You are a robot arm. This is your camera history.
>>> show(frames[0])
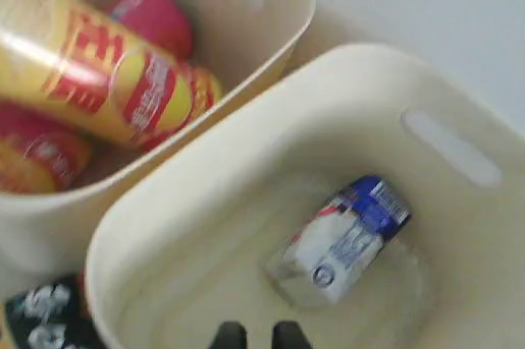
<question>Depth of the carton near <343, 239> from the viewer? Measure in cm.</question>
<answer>roughly 32.7 cm</answer>
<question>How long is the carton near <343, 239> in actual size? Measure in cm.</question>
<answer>roughly 10.8 cm</answer>
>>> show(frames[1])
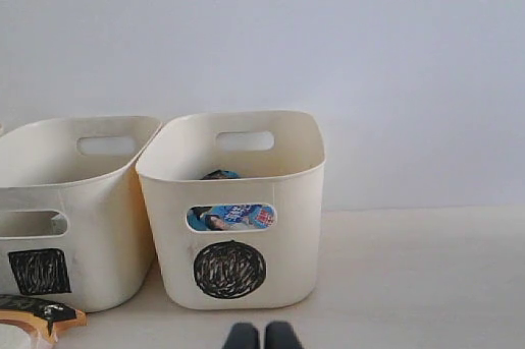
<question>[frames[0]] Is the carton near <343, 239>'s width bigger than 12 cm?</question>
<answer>no</answer>
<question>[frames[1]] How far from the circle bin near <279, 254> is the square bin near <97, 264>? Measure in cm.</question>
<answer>roughly 17.6 cm</answer>
